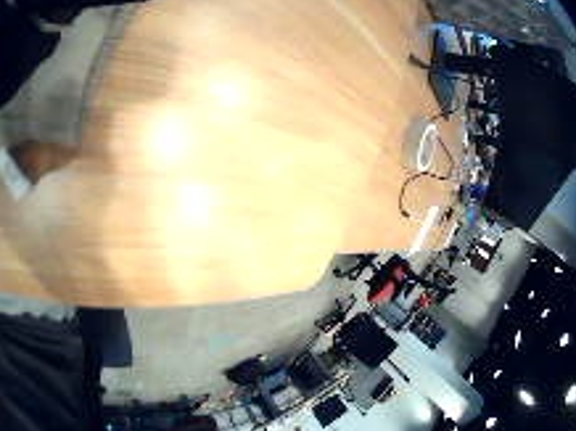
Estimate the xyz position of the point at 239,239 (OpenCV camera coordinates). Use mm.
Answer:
(-44, 22, 182)

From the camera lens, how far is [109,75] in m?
0.074

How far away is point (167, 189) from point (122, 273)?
82mm

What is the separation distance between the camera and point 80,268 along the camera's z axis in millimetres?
103

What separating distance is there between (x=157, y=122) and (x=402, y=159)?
44.8 centimetres

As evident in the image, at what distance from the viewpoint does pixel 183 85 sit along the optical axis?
104 millimetres

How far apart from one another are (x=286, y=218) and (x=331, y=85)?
0.134 metres

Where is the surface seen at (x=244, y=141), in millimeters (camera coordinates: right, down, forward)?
(-32, -56, 146)

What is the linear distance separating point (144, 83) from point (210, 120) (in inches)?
1.96

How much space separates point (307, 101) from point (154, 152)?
129mm

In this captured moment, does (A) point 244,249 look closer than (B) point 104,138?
No

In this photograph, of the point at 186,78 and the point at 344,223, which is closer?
the point at 186,78

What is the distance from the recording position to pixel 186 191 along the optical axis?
135 millimetres

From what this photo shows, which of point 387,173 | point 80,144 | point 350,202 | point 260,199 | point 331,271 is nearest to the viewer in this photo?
point 80,144

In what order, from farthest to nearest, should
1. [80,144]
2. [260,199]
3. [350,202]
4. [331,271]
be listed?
[331,271] > [350,202] > [260,199] > [80,144]

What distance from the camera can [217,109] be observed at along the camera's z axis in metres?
0.124

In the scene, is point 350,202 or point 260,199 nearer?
point 260,199

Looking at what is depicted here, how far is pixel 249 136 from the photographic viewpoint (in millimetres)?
147

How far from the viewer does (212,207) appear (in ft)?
0.503

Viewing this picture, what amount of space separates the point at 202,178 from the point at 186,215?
1.24 inches

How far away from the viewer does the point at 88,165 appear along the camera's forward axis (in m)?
0.087

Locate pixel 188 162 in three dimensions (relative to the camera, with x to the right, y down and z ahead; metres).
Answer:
(-0.067, -0.037, 0.128)

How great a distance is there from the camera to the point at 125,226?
116 mm
